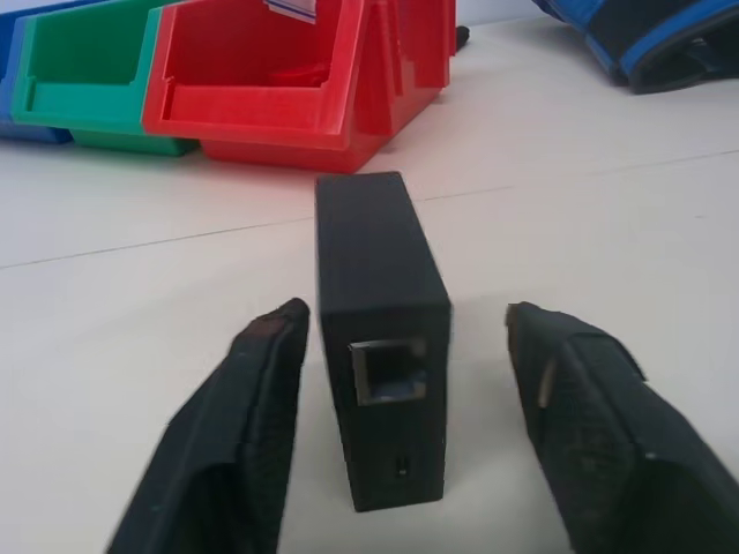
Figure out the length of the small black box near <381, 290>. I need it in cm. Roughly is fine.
It measures roughly 8 cm.
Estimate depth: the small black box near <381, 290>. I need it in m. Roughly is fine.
Estimated at 0.07 m.
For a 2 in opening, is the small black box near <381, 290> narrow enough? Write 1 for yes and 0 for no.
1
